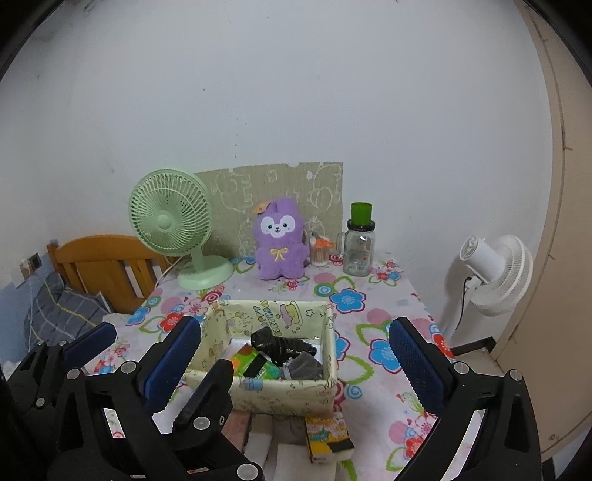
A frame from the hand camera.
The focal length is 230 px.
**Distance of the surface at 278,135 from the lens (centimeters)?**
From the look of it, the surface at 278,135 is 57.7 cm from the camera.

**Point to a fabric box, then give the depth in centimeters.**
325,396, 23.2 cm

